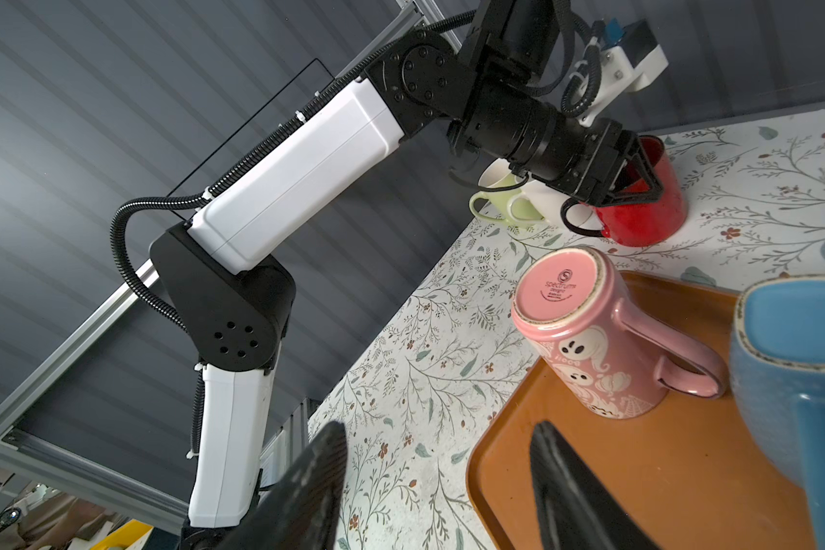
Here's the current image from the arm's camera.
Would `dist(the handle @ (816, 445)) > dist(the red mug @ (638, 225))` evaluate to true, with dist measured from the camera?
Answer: no
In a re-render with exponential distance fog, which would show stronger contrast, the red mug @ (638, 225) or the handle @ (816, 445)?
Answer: the handle
